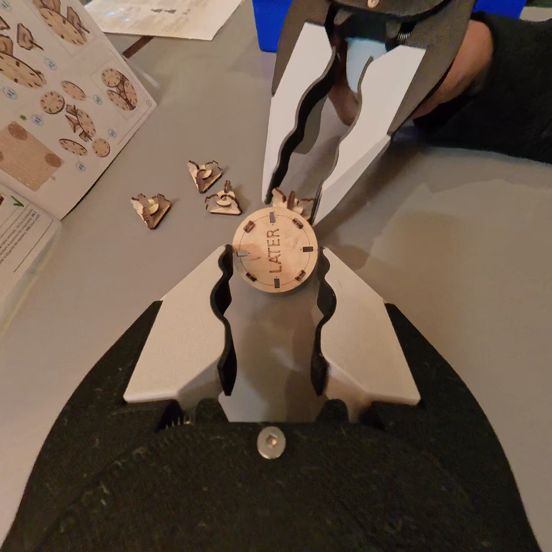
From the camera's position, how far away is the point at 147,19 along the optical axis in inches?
15.80

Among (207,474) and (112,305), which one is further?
(112,305)

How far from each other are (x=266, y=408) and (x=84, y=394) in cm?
10.9

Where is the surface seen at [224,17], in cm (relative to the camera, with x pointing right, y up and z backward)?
(-8.2, 41.3, -39.0)

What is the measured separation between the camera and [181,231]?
211 millimetres

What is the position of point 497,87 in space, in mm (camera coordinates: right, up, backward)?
(175, 149, -192)

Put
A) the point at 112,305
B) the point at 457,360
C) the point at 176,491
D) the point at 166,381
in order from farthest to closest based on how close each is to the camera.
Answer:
the point at 112,305, the point at 457,360, the point at 166,381, the point at 176,491

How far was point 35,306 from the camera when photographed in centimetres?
18.6

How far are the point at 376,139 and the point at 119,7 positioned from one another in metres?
0.589

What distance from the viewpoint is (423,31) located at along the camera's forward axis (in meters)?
0.121

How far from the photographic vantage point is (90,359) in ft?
0.546

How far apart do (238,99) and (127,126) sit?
130mm

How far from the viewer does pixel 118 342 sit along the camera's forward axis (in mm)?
76

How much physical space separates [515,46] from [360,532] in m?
0.302

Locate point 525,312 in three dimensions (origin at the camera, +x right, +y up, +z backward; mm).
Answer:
(170, -25, -167)

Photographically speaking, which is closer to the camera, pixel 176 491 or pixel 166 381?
pixel 176 491

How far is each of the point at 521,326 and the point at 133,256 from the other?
11.40 inches

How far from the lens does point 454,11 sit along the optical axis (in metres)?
0.116

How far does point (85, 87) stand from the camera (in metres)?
0.231

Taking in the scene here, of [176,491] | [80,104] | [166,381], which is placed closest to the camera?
[176,491]

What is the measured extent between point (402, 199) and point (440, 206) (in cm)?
3.1

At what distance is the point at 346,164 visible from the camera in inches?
5.57

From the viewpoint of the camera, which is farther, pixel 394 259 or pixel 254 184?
pixel 254 184
